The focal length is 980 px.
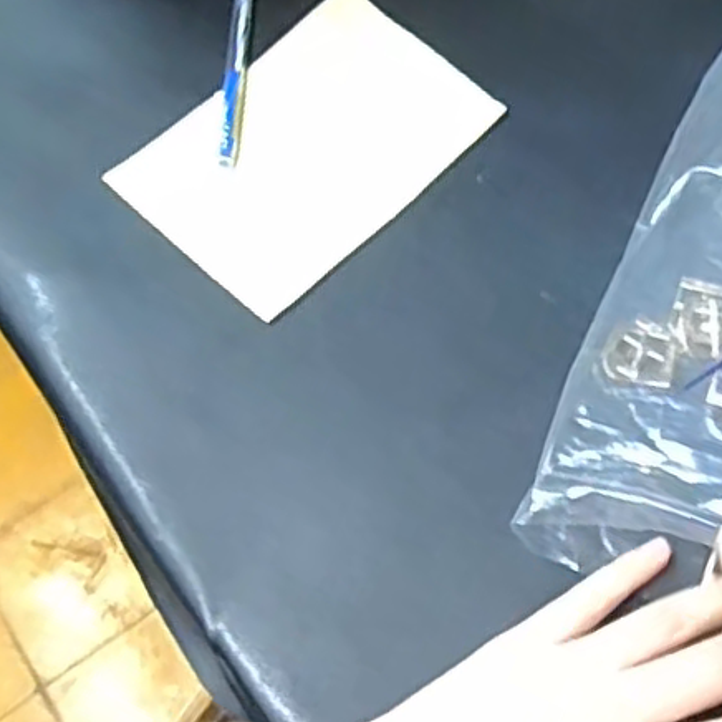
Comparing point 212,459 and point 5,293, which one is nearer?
point 212,459

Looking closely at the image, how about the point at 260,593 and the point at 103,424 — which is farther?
the point at 103,424

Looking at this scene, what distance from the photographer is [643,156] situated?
0.414 m

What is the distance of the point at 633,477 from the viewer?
1.078ft

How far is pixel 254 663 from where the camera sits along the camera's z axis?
0.348 meters

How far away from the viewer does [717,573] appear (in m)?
0.330

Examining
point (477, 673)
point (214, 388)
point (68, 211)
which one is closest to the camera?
point (477, 673)

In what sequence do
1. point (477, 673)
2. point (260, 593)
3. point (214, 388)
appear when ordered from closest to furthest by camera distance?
point (477, 673) < point (260, 593) < point (214, 388)

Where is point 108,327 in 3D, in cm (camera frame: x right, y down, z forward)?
(-10.3, -1.4, 40.9)

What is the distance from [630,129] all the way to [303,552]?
9.06 inches

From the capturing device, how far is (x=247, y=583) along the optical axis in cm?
35.6

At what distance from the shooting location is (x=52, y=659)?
1.035 metres

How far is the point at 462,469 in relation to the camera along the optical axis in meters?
0.375

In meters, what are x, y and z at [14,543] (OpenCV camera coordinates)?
(-0.379, 0.201, 1.099)

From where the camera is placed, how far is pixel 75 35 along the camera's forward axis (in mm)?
500

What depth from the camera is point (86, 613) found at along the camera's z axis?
1052mm

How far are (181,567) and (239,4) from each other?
28.1 cm

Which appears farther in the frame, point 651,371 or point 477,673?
point 651,371

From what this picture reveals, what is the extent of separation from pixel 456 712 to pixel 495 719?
1.3 centimetres

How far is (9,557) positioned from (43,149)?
0.747m

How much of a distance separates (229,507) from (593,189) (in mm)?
201

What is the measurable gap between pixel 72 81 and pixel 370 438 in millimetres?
237

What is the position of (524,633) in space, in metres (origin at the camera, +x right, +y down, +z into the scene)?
(0.054, 0.091, 0.322)
